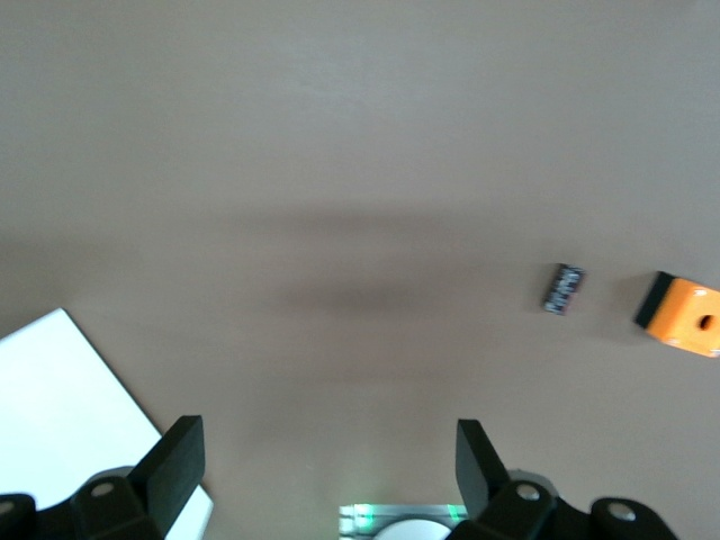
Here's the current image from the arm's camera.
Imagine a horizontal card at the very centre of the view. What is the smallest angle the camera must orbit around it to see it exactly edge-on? 73°
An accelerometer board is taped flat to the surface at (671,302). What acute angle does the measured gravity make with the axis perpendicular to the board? 87°
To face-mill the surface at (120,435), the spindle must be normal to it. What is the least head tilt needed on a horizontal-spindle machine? 0°
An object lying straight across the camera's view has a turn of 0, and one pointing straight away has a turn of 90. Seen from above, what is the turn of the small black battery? 70°
